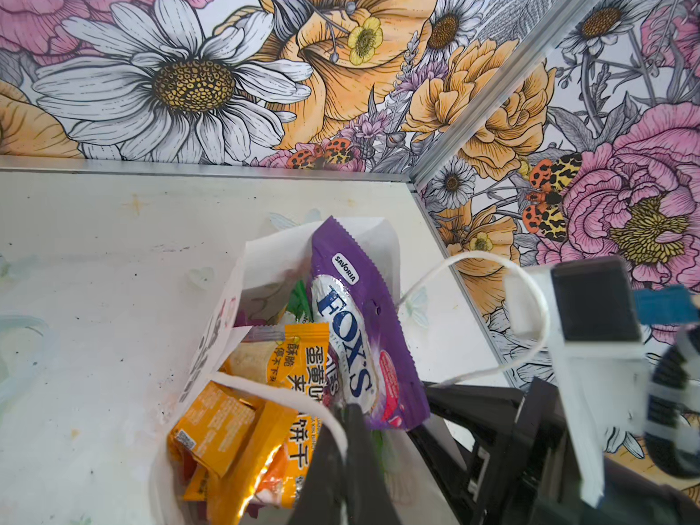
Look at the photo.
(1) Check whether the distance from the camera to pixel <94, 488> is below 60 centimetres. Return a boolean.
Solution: true
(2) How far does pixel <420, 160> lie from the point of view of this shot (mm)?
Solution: 806 millimetres
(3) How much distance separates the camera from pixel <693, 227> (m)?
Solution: 0.454 metres
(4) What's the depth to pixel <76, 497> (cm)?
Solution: 27.4 centimetres
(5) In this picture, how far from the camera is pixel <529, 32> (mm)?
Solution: 568 millimetres
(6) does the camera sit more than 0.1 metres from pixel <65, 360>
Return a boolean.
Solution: true
